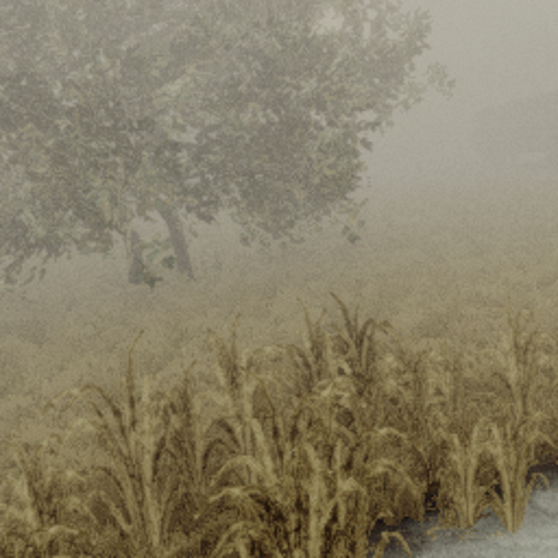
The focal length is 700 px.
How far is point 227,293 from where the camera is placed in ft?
55.8

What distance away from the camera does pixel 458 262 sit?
55.5 ft

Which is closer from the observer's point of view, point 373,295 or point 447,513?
point 447,513

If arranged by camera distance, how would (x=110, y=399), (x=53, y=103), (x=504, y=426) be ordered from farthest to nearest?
(x=53, y=103), (x=110, y=399), (x=504, y=426)

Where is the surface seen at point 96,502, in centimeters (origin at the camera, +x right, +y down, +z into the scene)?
(-167, 213, 722)

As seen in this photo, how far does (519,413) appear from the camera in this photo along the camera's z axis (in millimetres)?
7207

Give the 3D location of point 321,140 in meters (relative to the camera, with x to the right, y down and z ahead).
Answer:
(1.03, -3.09, 15.40)

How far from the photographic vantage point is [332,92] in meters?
17.0

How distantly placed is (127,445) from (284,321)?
7567 millimetres

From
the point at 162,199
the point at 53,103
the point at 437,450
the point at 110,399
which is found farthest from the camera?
the point at 162,199

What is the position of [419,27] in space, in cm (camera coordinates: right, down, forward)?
(412, -730, 1950)

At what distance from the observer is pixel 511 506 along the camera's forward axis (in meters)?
6.05

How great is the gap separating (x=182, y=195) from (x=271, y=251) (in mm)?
6383

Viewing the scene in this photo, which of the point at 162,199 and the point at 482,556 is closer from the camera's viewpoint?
the point at 482,556

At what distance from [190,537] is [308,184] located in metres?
12.6

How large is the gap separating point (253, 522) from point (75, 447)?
4.68 metres

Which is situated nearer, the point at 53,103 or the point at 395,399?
the point at 395,399

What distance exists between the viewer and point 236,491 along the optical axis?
458 cm

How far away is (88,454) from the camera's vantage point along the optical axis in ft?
27.0

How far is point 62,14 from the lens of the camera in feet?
50.3

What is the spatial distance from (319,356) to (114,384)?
469 centimetres

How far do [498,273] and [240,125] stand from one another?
649 cm
